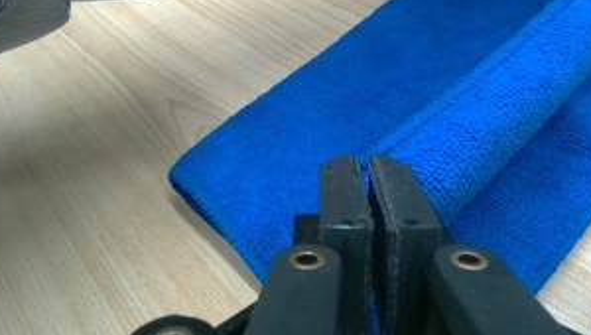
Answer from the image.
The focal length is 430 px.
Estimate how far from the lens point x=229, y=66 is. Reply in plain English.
Along the camera's viewing axis, point x=229, y=66 is 24 centimeters out.
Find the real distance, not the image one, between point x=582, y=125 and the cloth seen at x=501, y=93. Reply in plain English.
A string stretched from point x=582, y=125 to the cloth seen at x=501, y=93 would measure 6 centimeters.
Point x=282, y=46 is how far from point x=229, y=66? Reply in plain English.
Straight-line distance, point x=229, y=66 to point x=282, y=46: 3 centimeters.
